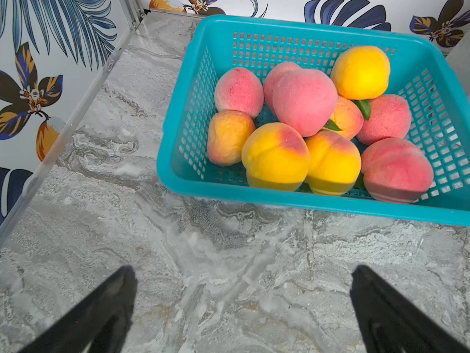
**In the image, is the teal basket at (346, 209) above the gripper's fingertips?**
yes

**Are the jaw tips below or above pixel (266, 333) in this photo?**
above

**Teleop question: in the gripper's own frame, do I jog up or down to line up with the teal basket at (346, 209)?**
down

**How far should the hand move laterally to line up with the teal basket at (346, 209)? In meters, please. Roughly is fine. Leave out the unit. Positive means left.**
-0.09

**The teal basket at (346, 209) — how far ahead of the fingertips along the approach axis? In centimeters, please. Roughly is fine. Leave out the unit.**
10

